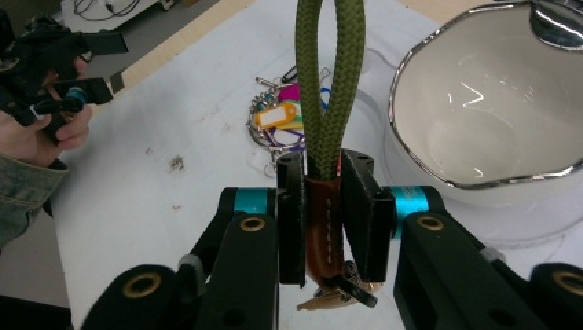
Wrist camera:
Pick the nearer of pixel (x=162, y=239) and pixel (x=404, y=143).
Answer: Pixel (x=404, y=143)
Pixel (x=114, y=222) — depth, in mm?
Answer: 341 mm
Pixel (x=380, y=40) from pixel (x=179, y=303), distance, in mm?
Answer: 362 mm
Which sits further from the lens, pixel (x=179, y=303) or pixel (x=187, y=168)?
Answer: Pixel (x=187, y=168)
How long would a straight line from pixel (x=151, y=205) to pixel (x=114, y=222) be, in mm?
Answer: 50 mm
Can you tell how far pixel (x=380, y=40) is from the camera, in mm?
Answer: 349 mm
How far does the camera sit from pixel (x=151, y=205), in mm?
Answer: 336 mm
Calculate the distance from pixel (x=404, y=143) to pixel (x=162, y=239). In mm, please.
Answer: 256 mm
